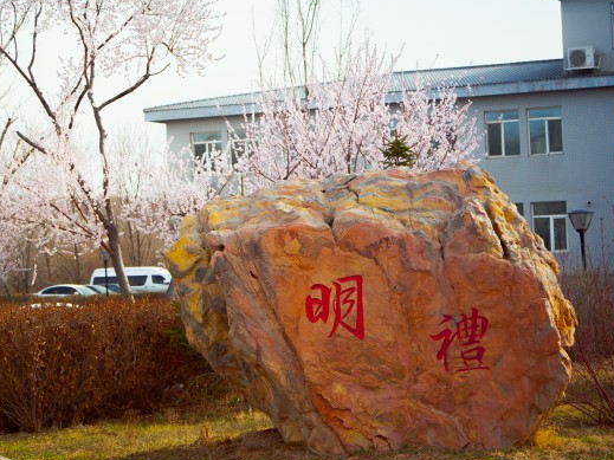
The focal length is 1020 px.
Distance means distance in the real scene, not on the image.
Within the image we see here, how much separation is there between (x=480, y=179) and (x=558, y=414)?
3.15m

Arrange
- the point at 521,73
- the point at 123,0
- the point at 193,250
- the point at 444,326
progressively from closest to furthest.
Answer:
the point at 444,326, the point at 193,250, the point at 123,0, the point at 521,73

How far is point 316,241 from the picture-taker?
9158 millimetres

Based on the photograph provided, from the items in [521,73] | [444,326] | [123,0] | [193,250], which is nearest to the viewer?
[444,326]

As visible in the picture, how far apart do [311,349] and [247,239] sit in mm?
1143

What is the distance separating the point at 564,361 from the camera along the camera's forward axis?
8978 millimetres

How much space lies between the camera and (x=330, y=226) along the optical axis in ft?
30.6

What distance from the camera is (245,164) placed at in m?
21.9

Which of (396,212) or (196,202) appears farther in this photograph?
(196,202)

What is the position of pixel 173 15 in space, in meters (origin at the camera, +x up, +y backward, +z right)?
(4.35, -20.64, -2.71)

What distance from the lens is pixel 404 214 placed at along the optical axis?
9.37 metres

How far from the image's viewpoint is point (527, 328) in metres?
8.83

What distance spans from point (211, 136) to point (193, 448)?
25.9 meters

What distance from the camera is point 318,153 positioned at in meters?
20.9

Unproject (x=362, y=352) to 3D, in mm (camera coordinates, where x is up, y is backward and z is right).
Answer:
(-1081, -9087, 492)

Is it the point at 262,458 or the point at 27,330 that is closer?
the point at 262,458

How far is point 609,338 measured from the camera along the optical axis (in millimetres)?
12348

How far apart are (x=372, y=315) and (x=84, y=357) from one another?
4.55m

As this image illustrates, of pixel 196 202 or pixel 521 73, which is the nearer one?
pixel 196 202

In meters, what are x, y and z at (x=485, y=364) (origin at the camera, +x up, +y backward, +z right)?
(-1.17, -8.94, 1.56)

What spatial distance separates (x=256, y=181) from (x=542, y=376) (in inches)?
550

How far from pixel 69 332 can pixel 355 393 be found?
4349 mm

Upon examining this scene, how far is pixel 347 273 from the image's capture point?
9.13m
